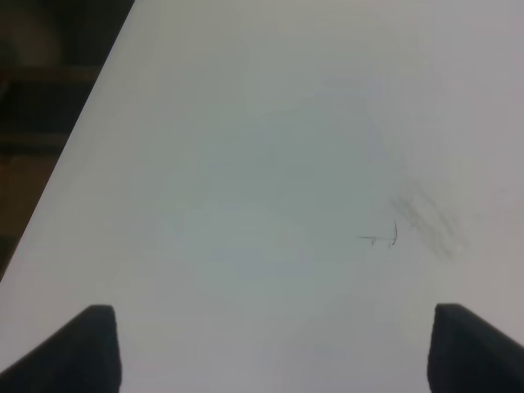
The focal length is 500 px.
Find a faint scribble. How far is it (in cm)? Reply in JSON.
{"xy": [437, 227], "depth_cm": 39.3}
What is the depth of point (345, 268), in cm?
38.1
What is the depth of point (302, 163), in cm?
44.3
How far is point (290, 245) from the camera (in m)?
0.40
